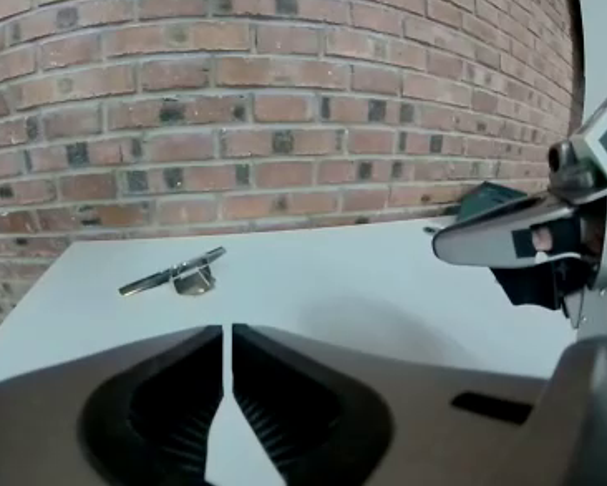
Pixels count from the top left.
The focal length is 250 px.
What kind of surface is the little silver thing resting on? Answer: It is resting on a plain white tabletop.
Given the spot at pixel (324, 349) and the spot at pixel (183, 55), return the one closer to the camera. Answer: The spot at pixel (324, 349)
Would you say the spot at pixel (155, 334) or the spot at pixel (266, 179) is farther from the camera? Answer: The spot at pixel (266, 179)
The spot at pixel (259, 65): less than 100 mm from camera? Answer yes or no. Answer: No
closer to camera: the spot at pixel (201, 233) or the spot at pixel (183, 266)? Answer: The spot at pixel (183, 266)
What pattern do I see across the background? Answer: rows of reddish bricks with pale mortar
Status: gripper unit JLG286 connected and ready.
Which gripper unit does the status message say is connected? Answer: The connected gripper unit is JLG286.
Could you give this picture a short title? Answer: Grippers and a Shiny Metal Object
